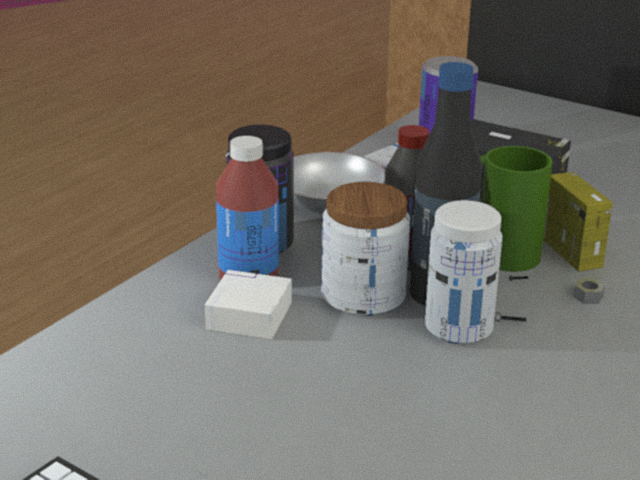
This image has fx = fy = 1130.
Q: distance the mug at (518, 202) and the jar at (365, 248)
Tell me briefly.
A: Estimated: 18.0 cm.
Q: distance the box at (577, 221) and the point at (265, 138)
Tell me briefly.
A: Estimated: 32.3 cm.
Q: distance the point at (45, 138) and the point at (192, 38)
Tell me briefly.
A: Estimated: 102.9 cm.
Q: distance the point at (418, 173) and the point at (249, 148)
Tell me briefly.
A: Estimated: 15.8 cm.
